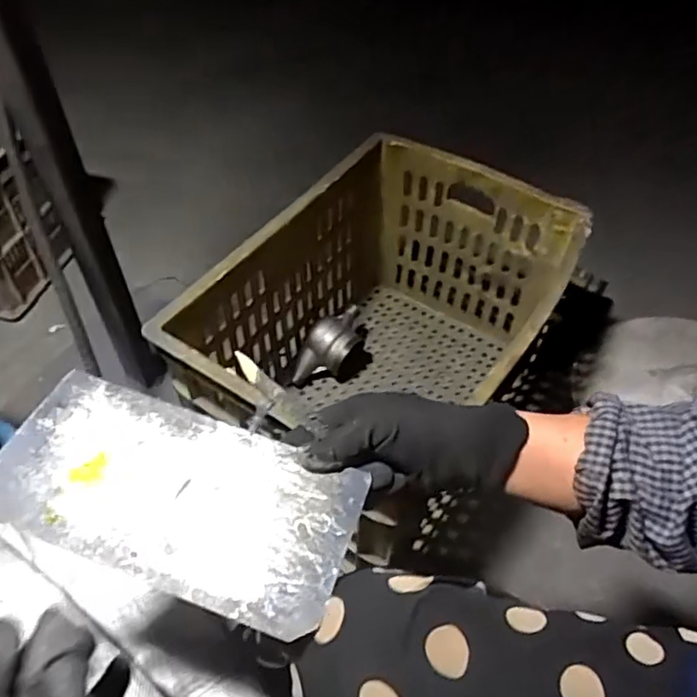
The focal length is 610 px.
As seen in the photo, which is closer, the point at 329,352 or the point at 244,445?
the point at 244,445

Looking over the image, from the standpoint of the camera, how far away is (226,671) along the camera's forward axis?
1.798 ft

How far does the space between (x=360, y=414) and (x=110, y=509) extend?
173 millimetres

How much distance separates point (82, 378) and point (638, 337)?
936 mm

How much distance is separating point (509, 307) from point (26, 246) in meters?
0.852

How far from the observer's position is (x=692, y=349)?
40.64 inches

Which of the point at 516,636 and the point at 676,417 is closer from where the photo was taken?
the point at 516,636

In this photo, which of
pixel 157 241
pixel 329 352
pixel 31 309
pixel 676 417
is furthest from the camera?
pixel 157 241

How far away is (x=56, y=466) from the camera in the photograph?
400 millimetres

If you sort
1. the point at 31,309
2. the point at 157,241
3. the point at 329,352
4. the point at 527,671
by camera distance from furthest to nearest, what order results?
the point at 157,241 > the point at 31,309 > the point at 329,352 > the point at 527,671

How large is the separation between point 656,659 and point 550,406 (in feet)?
2.143

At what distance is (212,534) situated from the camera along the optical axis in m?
0.382

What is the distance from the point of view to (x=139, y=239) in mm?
1520

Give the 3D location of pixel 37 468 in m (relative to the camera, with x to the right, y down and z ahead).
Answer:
(-0.205, 0.079, 0.400)

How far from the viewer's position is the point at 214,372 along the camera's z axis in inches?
24.65

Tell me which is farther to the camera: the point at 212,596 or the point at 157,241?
the point at 157,241

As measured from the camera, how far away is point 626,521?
40.1 cm

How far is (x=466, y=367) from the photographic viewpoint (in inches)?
40.83

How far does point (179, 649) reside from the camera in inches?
21.75

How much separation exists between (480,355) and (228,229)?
0.918 m

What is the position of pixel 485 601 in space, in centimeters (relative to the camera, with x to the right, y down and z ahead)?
(8.4, 15.5, 37.0)

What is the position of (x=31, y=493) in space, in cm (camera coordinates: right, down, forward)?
(-20.3, 9.3, 38.8)

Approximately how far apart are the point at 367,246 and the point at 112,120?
76.4 centimetres
